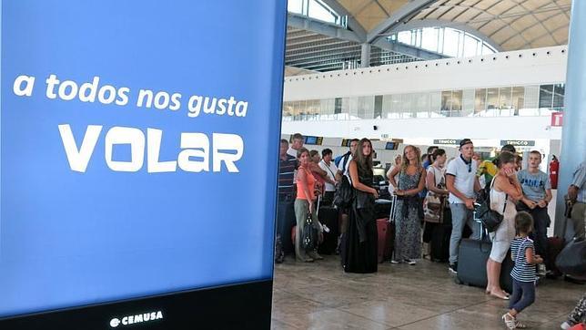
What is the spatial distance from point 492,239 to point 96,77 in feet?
18.0

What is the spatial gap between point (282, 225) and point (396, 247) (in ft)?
5.45

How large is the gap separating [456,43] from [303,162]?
123 feet

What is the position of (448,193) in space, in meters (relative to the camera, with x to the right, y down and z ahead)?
(2.29, 0.42, 7.66)

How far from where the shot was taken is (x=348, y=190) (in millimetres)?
6676

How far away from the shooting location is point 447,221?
7.98 meters

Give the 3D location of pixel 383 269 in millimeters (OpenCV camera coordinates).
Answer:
(1211, 1394, 6961)

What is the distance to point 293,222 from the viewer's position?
7.49 meters

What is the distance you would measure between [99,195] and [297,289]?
15.7ft

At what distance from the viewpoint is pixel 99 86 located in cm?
109

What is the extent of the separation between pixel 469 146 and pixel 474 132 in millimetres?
19902

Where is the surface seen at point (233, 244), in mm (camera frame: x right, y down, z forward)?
(-154, 206, 1344)

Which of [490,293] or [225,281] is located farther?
[490,293]

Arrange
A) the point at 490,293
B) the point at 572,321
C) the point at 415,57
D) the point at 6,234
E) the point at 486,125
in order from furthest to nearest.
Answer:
the point at 415,57, the point at 486,125, the point at 490,293, the point at 572,321, the point at 6,234

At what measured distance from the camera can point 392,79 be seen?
28.7 m

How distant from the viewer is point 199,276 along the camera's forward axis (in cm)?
131

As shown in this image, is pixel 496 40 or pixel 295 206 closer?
pixel 295 206

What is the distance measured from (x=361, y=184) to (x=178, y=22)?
5517mm

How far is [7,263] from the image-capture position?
1.01 m

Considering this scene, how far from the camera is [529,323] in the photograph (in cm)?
484

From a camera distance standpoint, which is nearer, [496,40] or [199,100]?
[199,100]

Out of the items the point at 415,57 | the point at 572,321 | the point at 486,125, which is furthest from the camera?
the point at 415,57

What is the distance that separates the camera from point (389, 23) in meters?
32.3
